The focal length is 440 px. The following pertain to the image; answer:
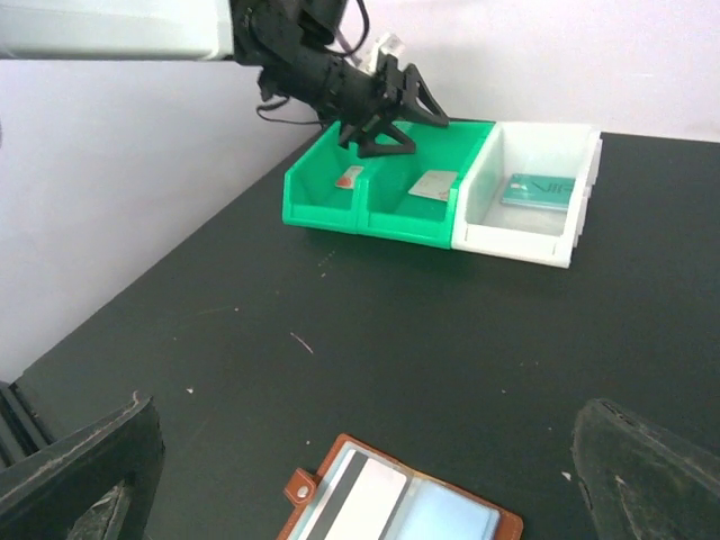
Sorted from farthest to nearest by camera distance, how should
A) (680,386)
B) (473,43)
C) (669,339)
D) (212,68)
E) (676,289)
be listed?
(212,68) → (473,43) → (676,289) → (669,339) → (680,386)

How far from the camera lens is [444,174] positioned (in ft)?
2.036

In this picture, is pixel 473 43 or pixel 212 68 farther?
pixel 212 68

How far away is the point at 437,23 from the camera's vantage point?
65.6 centimetres

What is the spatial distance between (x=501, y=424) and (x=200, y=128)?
2.097 ft

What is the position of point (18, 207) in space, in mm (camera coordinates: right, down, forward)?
(-439, -83, 567)

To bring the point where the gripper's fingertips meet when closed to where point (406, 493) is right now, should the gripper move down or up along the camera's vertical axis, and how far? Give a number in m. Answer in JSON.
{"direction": "down", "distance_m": 0.137}

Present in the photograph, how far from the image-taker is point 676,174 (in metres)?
0.512

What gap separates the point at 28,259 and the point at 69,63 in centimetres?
26.5

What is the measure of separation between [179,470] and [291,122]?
0.668 meters

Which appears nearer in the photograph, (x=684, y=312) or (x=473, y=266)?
(x=684, y=312)

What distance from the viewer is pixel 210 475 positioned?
394 mm

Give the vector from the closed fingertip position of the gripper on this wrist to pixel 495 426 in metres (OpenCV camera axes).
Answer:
(0.112, 0.094, 0.264)

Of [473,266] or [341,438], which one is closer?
[341,438]

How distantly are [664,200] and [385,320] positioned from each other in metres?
0.341

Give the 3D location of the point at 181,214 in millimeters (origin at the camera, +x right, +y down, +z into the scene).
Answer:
(-295, -97, 745)

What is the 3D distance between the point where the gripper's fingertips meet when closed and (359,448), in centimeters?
30.0

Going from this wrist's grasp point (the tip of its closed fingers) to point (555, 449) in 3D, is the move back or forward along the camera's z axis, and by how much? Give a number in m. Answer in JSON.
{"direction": "forward", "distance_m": 0.240}

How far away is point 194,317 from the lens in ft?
1.816

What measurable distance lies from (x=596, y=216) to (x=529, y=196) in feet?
0.261

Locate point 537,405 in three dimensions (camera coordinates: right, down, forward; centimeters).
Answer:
(15.1, 11.1, 36.3)

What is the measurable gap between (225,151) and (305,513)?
2.029 ft

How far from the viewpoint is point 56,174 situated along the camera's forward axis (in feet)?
1.934

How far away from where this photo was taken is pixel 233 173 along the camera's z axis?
80.1 cm

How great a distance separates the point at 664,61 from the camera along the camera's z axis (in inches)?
20.30

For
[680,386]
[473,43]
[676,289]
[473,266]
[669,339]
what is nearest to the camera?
[680,386]

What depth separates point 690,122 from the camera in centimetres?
54.0
